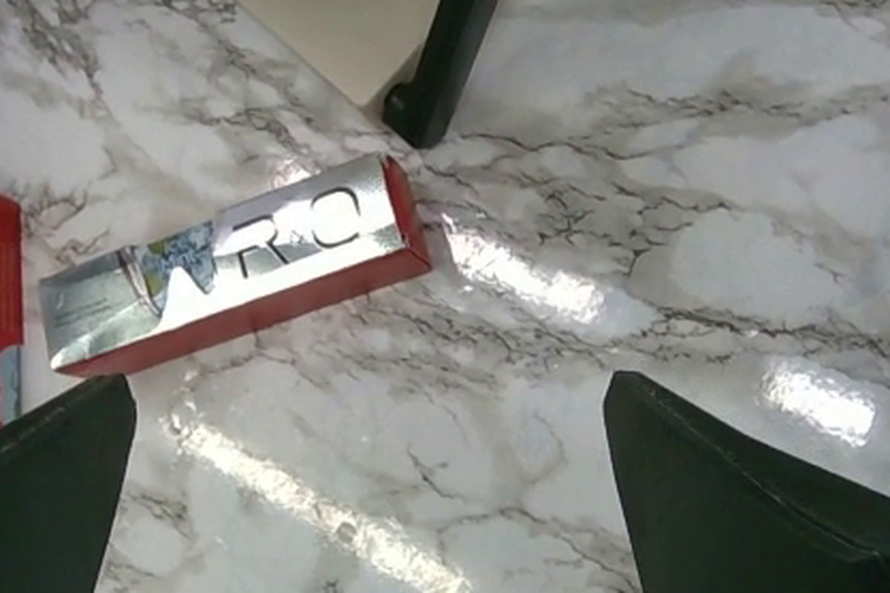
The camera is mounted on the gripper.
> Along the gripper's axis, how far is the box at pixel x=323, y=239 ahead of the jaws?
16.7 cm.
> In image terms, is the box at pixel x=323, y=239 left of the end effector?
Yes
